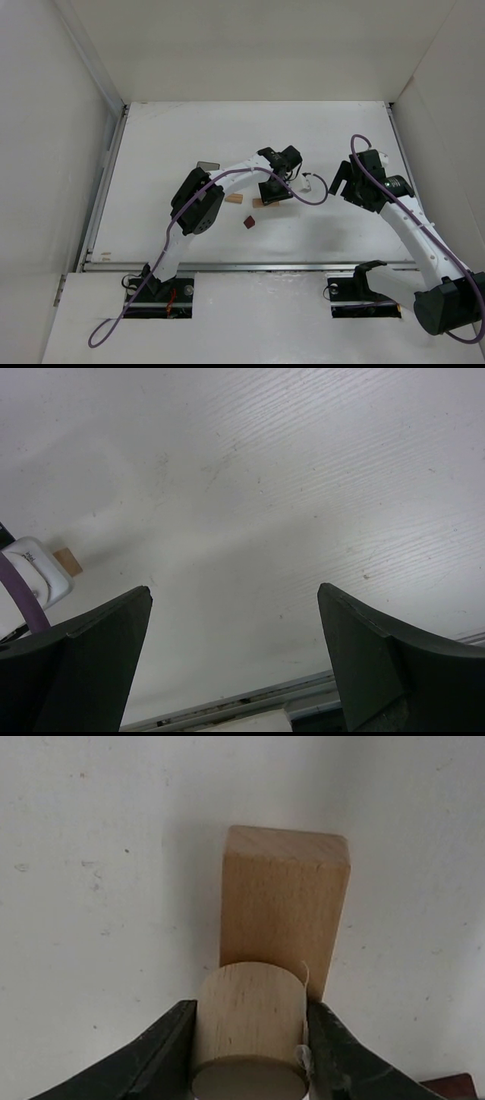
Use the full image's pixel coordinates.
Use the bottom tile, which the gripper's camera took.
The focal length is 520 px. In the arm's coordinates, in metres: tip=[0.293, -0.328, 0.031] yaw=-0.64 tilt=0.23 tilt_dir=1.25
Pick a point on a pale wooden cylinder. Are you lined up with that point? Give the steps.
Pale wooden cylinder: at (249, 1074)
Going straight down, the gripper lands at: (250, 1011)
Offset right in the picture ≈ 0.003 m
Offset up in the picture ≈ 0.009 m, after correcting for the viewing angle (in raw pixels, the point is below the landing spot)
Picture right, in the arm's axes = (cos(yaw), sin(yaw)) = (cos(-0.64), sin(-0.64)) = (0.802, -0.597)
Picture up, in the arm's axes = (-sin(yaw), cos(yaw)) = (0.597, 0.802)
Move = offset right × picture right + offset up × picture up = 0.003 × (0.802, -0.597) + 0.009 × (0.597, 0.802) = (0.008, 0.005) m
New position = tip + move = (0.293, -0.328) + (0.008, 0.005) = (0.301, -0.323) m
Length of the move = √(0.008² + 0.005²) = 0.009 m
Lined up (within 0.02 m)? 0.009 < 0.02, so yes
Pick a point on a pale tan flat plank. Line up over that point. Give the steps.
Pale tan flat plank: at (284, 890)
Going straight down, the gripper lands at: (250, 1011)
Offset right in the picture ≈ 0.010 m
Offset up in the picture ≈ 0.041 m
Picture right, in the arm's axes = (cos(yaw), sin(yaw)) = (cos(-0.64), sin(-0.64)) = (0.802, -0.597)
Picture up, in the arm's axes = (-sin(yaw), cos(yaw)) = (0.597, 0.802)
Move = offset right × picture right + offset up × picture up = 0.010 × (0.802, -0.597) + 0.041 × (0.597, 0.802) = (0.032, 0.027) m
New position = tip + move = (0.293, -0.328) + (0.032, 0.027) = (0.325, -0.301) m
Length of the move = √(0.032² + 0.027²) = 0.042 m
Lined up before the move (within 0.02 m)? 0.042 ≥ 0.02, so no
